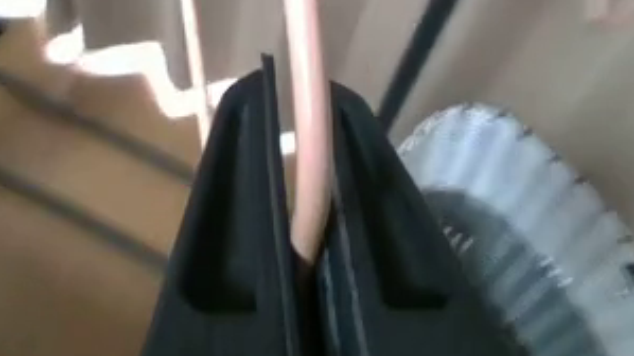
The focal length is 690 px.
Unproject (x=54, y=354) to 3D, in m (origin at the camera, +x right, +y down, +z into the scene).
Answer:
(-0.376, 0.254, 0.970)

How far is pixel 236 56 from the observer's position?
1.121m

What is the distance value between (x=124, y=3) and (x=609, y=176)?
0.799 metres

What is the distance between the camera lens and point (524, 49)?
899mm

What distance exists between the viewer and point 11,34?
3.809 feet

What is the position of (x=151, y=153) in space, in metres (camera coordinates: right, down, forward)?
(-0.274, -0.041, 1.121)

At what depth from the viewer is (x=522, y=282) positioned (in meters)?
0.913

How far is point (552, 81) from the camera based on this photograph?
3.073 feet

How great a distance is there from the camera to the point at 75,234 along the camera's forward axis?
1.043 meters

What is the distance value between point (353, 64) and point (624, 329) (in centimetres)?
50.4

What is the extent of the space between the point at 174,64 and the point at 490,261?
61.5 centimetres

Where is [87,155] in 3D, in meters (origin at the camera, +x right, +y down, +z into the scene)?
(-0.374, -0.036, 1.096)

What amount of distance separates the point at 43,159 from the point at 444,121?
63.9 centimetres

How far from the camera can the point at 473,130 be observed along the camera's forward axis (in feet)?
2.787

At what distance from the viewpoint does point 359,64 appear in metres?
1.045

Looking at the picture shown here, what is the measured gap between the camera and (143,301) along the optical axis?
1026mm

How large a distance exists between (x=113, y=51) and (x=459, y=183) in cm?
64.5

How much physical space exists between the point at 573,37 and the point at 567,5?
0.178ft
